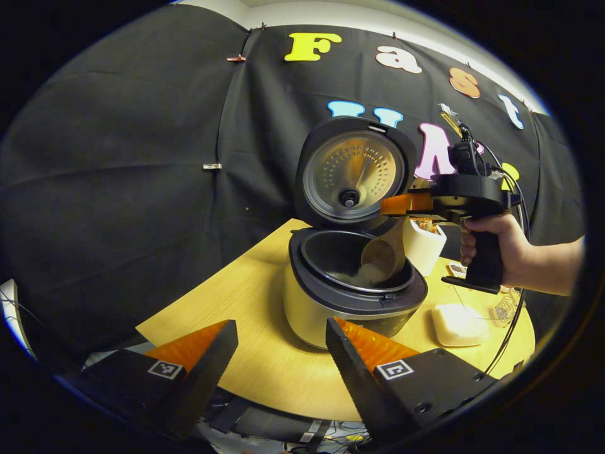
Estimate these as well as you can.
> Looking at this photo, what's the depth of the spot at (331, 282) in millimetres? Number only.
256
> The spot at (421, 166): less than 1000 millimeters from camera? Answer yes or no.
Yes
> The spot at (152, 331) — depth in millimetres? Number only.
223
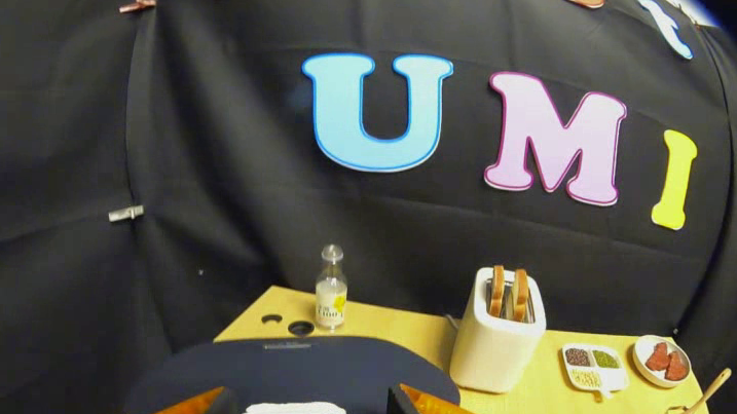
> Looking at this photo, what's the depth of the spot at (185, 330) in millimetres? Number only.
815
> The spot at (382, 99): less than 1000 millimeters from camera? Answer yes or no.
Yes
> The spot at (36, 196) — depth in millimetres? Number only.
439
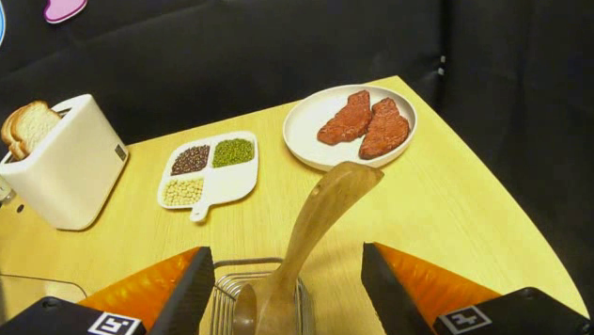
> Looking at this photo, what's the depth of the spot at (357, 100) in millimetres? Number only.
467
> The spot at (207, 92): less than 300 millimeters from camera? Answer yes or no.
No
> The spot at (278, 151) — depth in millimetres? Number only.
458
